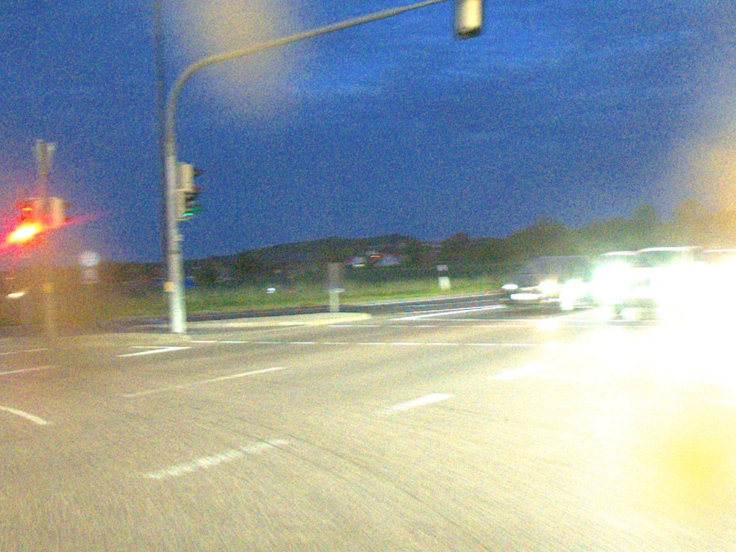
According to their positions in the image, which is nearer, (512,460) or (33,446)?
(512,460)

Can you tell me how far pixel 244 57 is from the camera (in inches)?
791

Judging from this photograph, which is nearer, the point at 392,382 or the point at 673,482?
the point at 673,482

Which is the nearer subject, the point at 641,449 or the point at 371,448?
the point at 641,449

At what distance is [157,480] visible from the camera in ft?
23.9

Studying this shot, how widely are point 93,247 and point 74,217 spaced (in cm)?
1679

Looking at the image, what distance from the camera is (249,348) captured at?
1764cm

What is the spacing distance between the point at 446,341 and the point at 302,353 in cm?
287

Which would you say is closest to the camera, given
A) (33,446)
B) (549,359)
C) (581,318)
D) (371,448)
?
(371,448)

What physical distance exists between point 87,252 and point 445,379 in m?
27.7

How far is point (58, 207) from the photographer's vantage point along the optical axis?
69.3 feet

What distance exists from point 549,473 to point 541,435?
1.51m

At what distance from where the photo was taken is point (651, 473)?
6.76 m

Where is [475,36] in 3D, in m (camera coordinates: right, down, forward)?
(2.06, -4.39, 18.41)

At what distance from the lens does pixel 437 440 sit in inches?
332

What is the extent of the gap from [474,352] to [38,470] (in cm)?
899

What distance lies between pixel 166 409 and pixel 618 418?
195 inches

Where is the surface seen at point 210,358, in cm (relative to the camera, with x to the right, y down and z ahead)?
(-255, 128, 1601)

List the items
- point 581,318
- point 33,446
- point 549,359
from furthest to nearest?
point 581,318 → point 549,359 → point 33,446

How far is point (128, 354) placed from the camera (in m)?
17.2

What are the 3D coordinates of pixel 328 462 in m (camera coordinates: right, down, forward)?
(-0.31, 1.38, 7.58)

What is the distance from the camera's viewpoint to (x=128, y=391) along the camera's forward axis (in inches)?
489

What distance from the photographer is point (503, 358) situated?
14.7m
